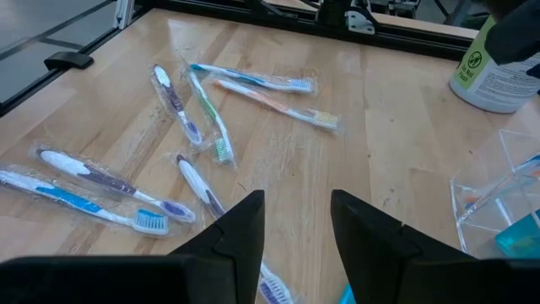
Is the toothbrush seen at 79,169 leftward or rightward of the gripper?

left

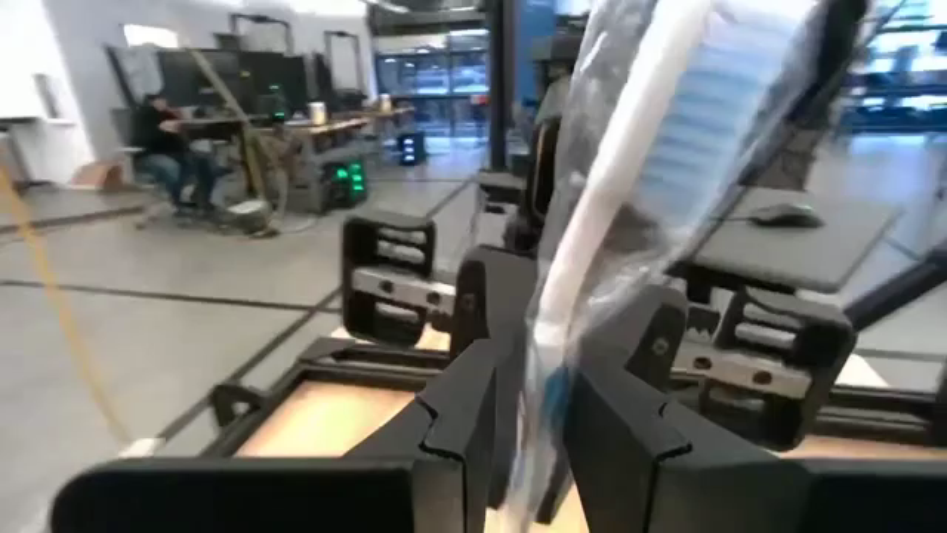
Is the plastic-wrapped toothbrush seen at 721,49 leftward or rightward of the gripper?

right

